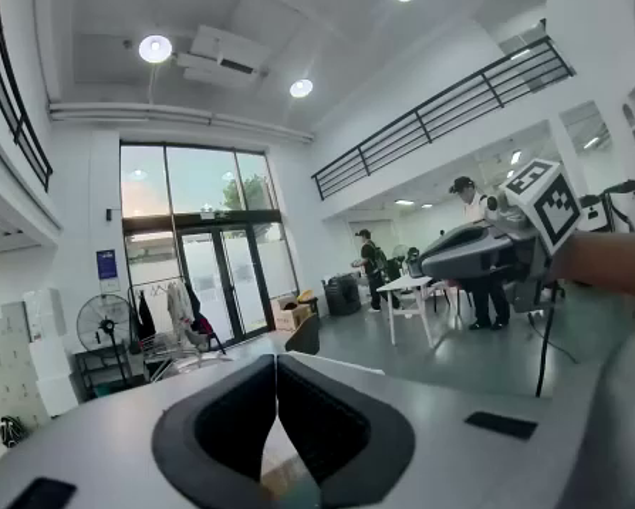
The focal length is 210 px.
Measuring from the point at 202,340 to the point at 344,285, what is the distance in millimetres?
3016

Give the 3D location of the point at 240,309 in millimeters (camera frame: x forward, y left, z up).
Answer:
(4046, 1513, -1116)

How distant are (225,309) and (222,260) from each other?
96.7cm

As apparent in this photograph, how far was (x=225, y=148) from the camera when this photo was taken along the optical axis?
14.856ft

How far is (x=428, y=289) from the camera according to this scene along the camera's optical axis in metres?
3.050

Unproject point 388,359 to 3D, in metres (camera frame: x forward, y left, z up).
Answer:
(2.323, -0.834, -1.173)

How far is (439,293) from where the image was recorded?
411.4 cm

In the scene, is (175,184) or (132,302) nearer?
(132,302)

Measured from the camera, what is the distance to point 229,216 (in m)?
4.202

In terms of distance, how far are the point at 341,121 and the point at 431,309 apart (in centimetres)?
477.6

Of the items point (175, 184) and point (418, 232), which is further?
point (418, 232)

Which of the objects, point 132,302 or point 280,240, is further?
point 280,240

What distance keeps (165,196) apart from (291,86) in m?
3.660

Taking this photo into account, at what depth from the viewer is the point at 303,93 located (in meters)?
4.198

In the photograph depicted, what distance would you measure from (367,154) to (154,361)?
570.9 cm

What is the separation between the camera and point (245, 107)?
441.2 cm

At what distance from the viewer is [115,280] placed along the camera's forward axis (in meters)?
2.358

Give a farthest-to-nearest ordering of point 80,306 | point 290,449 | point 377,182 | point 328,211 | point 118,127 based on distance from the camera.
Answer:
point 328,211 → point 377,182 → point 118,127 → point 80,306 → point 290,449

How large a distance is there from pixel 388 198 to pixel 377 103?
2.272 metres

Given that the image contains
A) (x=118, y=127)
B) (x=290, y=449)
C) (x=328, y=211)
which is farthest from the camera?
(x=328, y=211)

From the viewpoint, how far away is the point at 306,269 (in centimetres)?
510.4

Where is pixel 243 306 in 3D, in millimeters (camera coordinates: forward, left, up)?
(4108, 1474, -1069)

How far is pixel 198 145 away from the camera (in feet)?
13.303
